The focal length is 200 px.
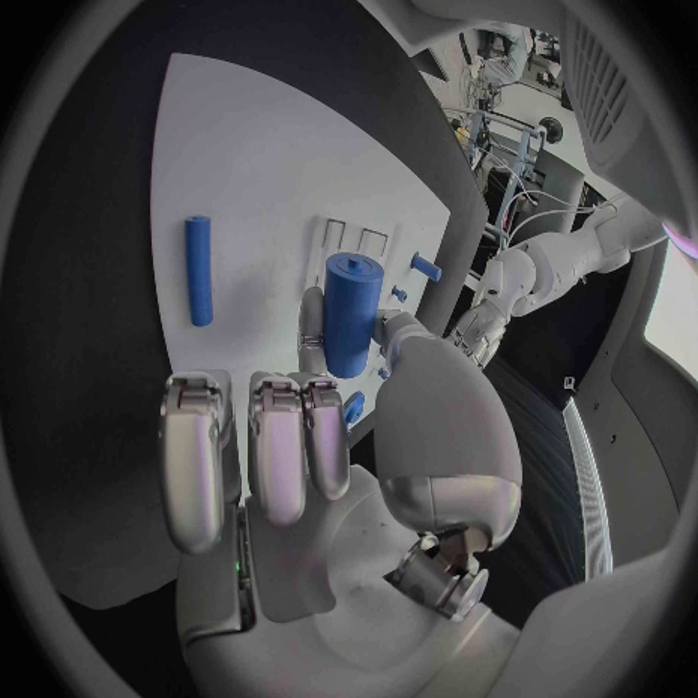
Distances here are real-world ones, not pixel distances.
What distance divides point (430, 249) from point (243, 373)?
0.307 metres

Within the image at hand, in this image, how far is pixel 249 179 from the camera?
0.096 m

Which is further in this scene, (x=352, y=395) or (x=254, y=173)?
(x=352, y=395)

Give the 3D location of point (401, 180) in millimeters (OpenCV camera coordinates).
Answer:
(57, -147, 186)

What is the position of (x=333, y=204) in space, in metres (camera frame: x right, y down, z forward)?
(-0.012, -0.094, 0.147)

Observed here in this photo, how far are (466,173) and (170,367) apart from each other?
48.1 centimetres

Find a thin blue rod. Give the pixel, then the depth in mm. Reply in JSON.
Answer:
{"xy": [198, 270], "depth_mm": 87}

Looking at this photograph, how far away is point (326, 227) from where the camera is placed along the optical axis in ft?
0.455

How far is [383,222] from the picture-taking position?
0.648ft

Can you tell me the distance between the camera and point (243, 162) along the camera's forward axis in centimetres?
8.8

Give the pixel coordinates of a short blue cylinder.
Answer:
(347, 312)

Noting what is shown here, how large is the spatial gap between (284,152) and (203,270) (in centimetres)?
7.8

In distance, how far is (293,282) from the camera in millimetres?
157

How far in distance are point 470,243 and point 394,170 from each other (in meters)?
0.447

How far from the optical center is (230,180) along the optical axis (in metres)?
0.088

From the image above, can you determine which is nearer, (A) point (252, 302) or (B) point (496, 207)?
(A) point (252, 302)

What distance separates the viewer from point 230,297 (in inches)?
4.80

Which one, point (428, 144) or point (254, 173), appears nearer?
point (254, 173)

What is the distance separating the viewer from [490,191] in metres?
1.442
